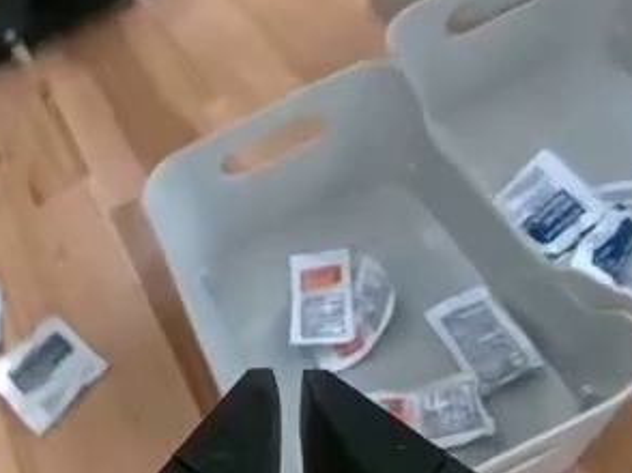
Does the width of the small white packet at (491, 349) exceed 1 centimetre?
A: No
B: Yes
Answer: B
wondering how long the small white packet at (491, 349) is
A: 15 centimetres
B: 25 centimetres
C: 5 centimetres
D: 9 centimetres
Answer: C
